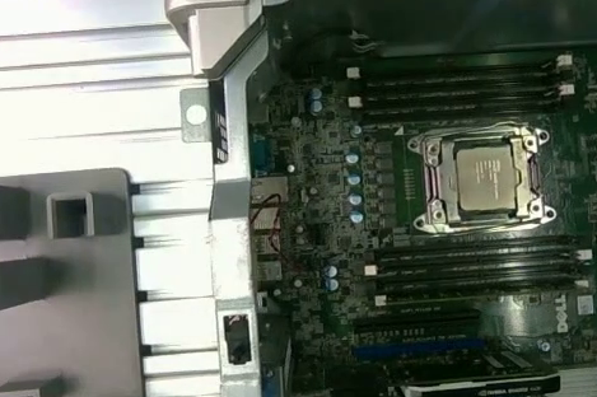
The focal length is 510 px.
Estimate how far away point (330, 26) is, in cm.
28.8
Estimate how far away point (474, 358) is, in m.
0.320
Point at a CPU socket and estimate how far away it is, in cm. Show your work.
Pixel: (480, 173)
Opposite edges: (424, 183), (538, 174)
Size in pixels = sqrt((538 - 424)**2 + (183 - 174)**2) = 114 px
Actual size ~ 8.2 cm
Distance from the camera = focal length * actual size / size in pixels = 510 * 8.2 / 114 = 36.7 cm
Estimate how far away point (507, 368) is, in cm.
29.4
